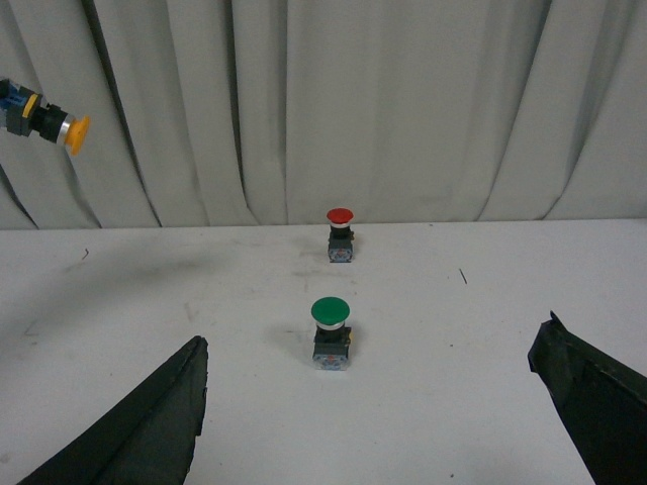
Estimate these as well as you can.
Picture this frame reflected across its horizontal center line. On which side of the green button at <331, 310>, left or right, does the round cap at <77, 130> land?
left
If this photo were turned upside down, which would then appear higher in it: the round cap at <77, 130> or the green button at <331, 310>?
the green button
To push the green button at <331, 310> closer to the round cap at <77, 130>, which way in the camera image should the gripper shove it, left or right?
left
